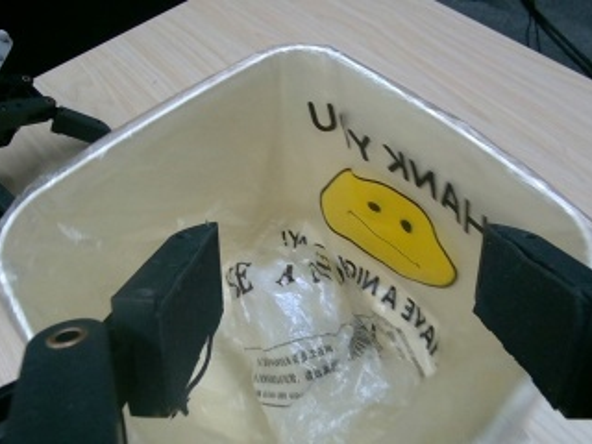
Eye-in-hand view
* **the point at (4, 276) camera range:** 0.131 m
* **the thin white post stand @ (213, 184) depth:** Not in the image
* **depth of the plastic bag @ (320, 343):** 0.244 m
